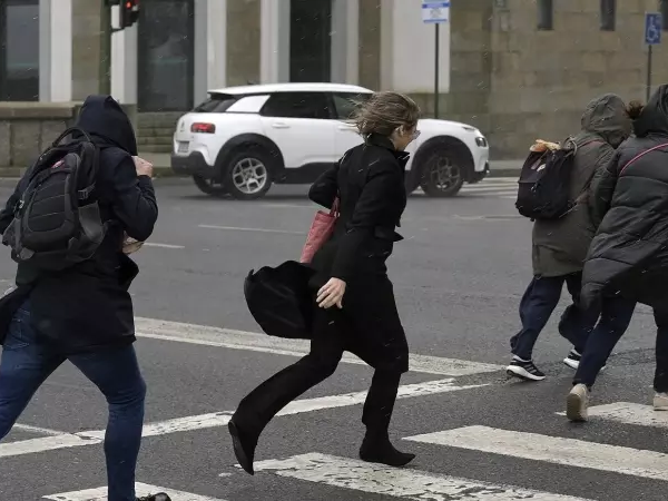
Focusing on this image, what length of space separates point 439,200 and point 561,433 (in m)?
14.9

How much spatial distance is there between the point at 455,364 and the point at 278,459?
2.67 metres

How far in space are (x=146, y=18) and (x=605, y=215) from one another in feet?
86.1

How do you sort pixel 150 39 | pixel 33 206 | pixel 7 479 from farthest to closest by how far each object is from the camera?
1. pixel 150 39
2. pixel 7 479
3. pixel 33 206

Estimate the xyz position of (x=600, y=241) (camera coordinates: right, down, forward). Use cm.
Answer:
(128, -5, 813)

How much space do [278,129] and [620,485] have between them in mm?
16565

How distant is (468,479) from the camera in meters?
6.80

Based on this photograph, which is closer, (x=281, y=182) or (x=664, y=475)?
(x=664, y=475)

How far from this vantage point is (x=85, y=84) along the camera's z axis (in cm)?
3263

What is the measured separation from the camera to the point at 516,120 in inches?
1341

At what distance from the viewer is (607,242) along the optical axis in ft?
26.5

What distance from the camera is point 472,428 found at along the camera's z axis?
7.89 m

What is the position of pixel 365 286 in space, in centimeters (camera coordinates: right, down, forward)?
(13, 14, 679)

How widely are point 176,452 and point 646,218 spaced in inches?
97.4

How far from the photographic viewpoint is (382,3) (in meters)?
33.8

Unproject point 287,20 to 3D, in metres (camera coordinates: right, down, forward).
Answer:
(-0.92, -4.56, 33.63)

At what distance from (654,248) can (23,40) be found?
1088 inches

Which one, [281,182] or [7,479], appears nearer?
[7,479]

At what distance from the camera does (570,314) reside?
9.37m

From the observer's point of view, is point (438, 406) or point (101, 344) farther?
point (438, 406)

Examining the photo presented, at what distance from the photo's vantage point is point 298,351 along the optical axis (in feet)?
33.3

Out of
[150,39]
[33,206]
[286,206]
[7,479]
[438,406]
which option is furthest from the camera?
[150,39]

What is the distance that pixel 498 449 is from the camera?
24.3 ft
